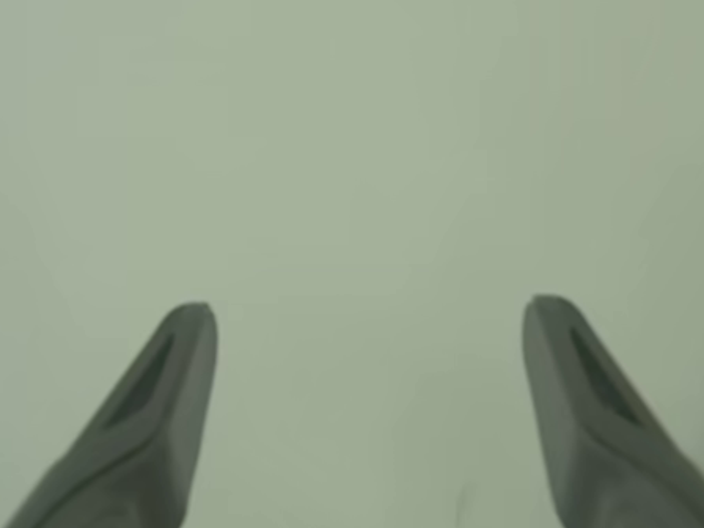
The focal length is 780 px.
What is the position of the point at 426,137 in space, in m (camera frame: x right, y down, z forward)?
(0.048, -0.081, 0.512)

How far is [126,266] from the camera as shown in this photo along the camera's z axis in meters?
0.592

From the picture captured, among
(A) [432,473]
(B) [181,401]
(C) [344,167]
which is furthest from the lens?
(A) [432,473]

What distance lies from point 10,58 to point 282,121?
0.196 meters

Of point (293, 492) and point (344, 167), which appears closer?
point (344, 167)

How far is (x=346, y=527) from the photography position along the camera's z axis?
66.5 centimetres

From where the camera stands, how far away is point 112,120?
0.544 meters

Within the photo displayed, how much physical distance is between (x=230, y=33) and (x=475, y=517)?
1.379ft

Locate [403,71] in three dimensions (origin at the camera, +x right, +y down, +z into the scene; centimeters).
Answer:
(3.2, -12.0, 49.7)

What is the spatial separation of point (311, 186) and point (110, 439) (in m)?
0.462

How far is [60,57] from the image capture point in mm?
531

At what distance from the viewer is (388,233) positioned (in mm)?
545

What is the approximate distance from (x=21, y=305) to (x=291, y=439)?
0.801 feet

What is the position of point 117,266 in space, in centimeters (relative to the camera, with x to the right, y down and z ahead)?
(-17.9, 0.2, 59.3)

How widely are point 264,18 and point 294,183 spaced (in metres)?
0.109

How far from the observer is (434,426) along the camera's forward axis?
607mm

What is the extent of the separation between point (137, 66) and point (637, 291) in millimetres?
368

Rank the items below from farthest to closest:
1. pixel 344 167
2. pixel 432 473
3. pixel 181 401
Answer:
pixel 432 473 > pixel 344 167 > pixel 181 401

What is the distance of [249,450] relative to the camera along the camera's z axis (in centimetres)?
64.7

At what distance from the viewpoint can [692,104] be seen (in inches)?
18.76

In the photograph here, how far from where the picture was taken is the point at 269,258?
569 mm

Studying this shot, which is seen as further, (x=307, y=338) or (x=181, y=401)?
(x=307, y=338)
